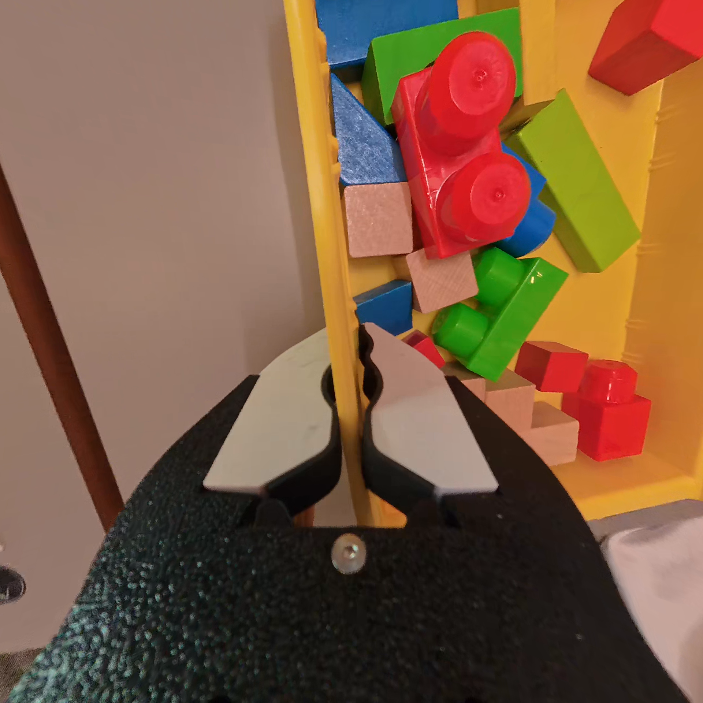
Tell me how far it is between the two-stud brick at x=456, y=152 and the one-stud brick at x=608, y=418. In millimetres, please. 179 millimetres.
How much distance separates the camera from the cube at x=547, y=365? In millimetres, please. 170 millimetres.
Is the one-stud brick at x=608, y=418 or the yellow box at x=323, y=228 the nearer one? The yellow box.
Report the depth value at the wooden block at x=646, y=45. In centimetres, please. 12.9 centimetres.
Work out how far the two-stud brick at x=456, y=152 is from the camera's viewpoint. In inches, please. 4.3 inches.
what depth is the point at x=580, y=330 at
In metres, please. 0.191 metres.
